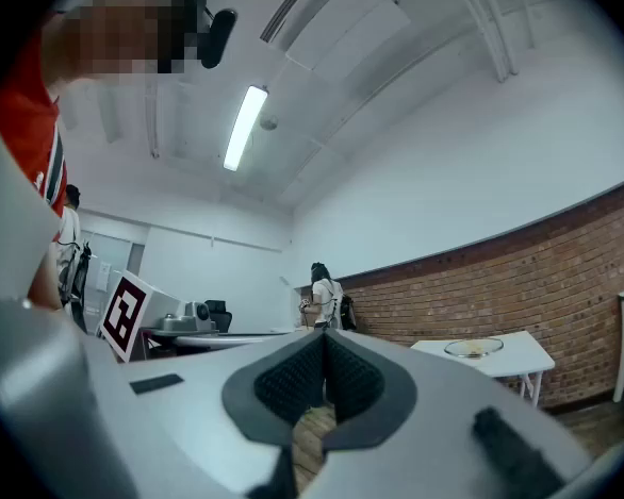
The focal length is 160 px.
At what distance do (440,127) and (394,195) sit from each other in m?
0.902

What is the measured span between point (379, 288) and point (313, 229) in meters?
1.532

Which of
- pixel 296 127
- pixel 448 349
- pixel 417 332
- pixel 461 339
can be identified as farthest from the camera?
pixel 296 127

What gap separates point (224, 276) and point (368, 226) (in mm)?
2331

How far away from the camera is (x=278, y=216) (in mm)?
3393

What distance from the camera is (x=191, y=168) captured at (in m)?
2.434

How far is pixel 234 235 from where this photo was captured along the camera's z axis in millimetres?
2765

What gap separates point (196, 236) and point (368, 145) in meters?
3.015

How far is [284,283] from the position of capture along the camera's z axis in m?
3.044

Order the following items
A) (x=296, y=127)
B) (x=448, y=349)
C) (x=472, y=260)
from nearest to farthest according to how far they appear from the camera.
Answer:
1. (x=448, y=349)
2. (x=472, y=260)
3. (x=296, y=127)

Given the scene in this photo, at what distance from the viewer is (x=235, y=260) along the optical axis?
104.89 inches

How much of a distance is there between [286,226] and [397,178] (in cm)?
243.9

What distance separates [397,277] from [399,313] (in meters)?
0.365

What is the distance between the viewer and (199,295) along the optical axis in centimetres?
218.3

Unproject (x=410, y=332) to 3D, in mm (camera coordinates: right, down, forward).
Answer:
(913, 782, 1250)

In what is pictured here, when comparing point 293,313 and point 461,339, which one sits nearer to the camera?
point 461,339

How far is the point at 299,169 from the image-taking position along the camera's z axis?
8.434 feet

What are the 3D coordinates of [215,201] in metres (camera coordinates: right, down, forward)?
(-1.788, -0.883, 2.706)

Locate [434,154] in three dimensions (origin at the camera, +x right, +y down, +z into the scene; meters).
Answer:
(1.170, -0.926, 1.173)

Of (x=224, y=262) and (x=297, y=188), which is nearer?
(x=224, y=262)

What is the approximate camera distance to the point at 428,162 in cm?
122.8

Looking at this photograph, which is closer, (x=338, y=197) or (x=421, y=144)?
(x=421, y=144)

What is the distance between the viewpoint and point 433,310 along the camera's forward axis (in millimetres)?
1124
